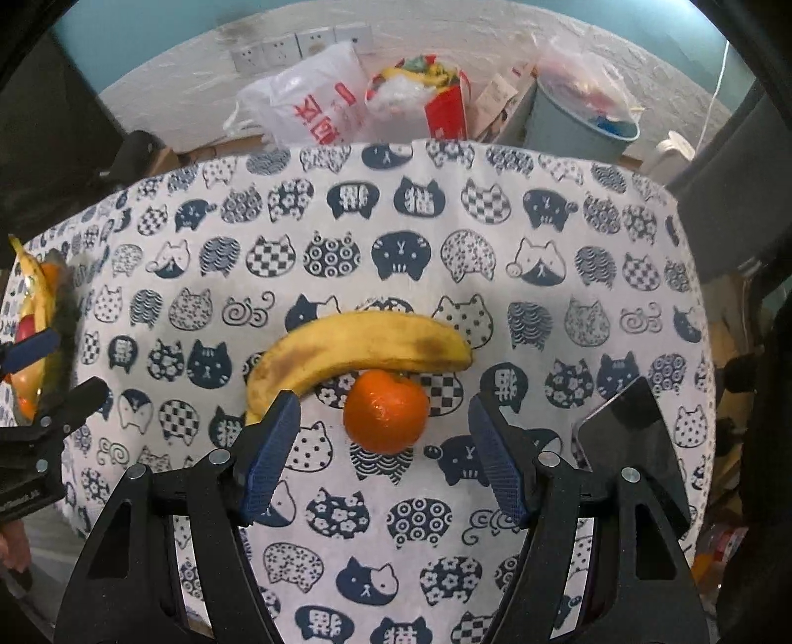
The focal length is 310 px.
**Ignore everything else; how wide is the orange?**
4.5 centimetres

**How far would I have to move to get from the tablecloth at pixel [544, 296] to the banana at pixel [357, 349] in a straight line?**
13.5 centimetres

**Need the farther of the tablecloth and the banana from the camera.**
The tablecloth

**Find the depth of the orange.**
14.9 centimetres

